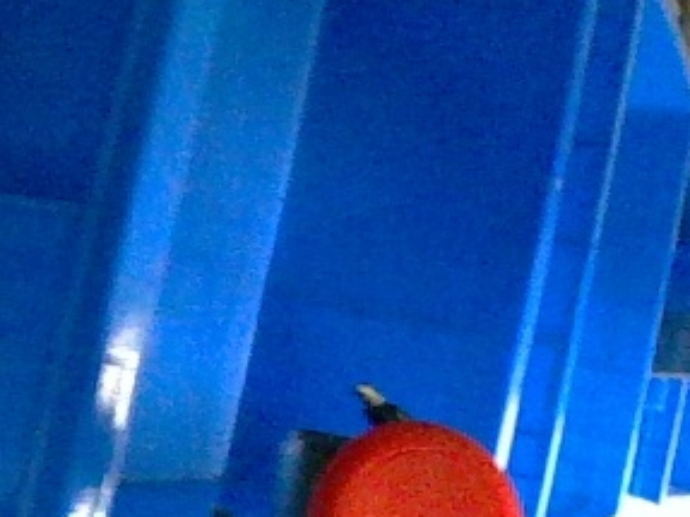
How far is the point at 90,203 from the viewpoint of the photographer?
0.249m

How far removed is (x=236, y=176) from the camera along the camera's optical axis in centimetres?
58.0

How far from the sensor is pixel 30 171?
26.9cm

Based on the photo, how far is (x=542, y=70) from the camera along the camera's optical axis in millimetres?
580

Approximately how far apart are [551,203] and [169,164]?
362 millimetres

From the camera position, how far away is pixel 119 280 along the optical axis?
23.8cm

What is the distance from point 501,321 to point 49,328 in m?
0.359

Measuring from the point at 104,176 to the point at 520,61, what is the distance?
1.280 ft

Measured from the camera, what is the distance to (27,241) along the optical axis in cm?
26.3

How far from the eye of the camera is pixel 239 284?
1.957ft

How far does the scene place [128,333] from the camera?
241 millimetres

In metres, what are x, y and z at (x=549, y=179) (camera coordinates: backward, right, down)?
(-0.569, 0.115, -0.045)

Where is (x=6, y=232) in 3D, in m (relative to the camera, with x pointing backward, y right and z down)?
(-0.269, -0.098, -0.008)

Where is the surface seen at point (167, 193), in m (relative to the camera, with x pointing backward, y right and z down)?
(-0.249, -0.047, -0.017)

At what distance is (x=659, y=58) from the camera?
864 mm
